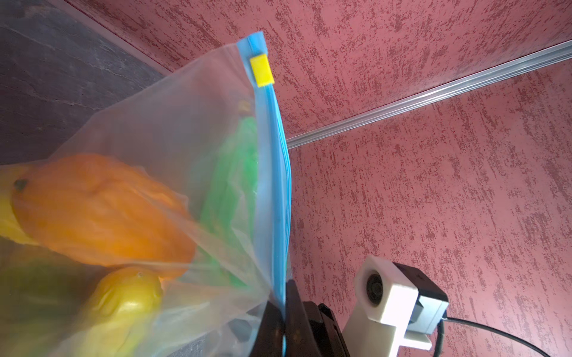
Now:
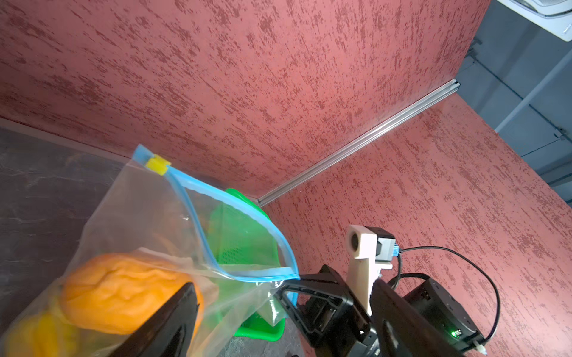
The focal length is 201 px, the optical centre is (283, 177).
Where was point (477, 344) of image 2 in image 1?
moved
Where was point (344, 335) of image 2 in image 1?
moved
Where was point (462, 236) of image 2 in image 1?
[516, 242]
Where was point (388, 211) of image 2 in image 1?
[428, 192]
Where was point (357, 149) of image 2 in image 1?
[413, 108]
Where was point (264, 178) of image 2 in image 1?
[291, 119]
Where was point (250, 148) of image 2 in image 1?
[285, 70]
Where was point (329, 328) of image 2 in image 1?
moved
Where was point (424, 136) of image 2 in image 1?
[511, 109]
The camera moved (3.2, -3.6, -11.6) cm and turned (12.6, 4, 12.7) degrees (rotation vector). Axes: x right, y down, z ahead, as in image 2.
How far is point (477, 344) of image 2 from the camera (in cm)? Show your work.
Same point in image 1: it moved, so can't triangulate
Depth ≈ 23.4 cm
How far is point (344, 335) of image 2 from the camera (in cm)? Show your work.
Same point in image 1: it moved, so can't triangulate
Depth ≈ 21.2 cm
